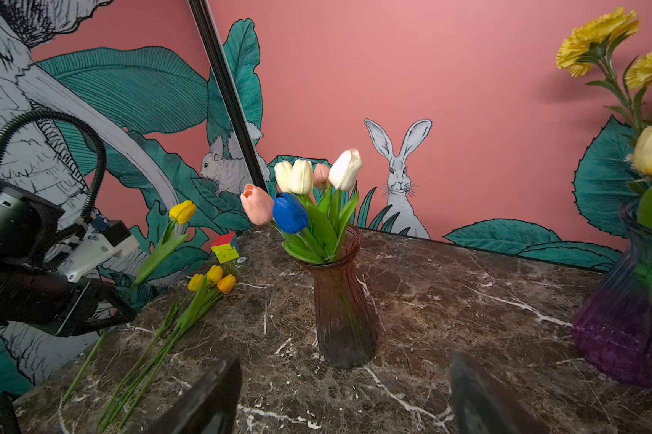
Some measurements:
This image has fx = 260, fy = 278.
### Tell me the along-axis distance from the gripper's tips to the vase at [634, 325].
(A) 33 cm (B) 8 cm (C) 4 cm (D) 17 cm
D

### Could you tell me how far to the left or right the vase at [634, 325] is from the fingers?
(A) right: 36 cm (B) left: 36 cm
A

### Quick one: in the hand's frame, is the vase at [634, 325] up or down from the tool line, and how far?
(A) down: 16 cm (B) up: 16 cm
A

